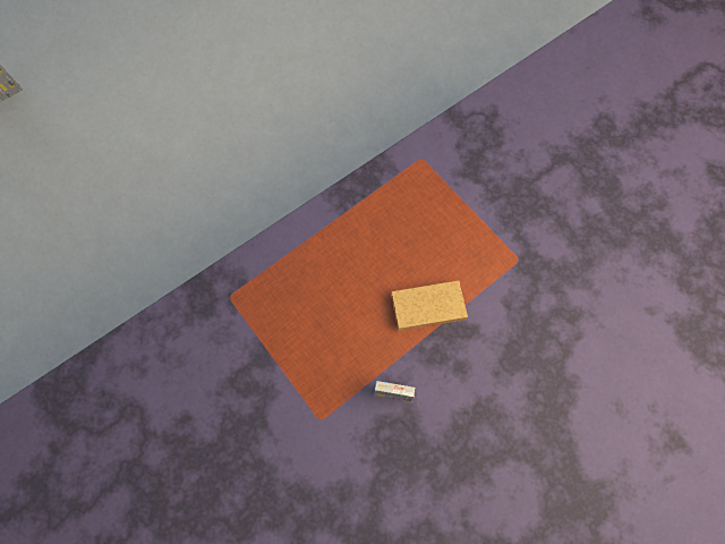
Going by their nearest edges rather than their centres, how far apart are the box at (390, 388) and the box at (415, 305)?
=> About 92mm
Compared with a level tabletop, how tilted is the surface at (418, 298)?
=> About 0 deg
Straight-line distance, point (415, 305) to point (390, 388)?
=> About 150mm
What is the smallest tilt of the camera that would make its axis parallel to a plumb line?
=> About 19 deg
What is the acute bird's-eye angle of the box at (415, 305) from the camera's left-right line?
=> About 9 deg
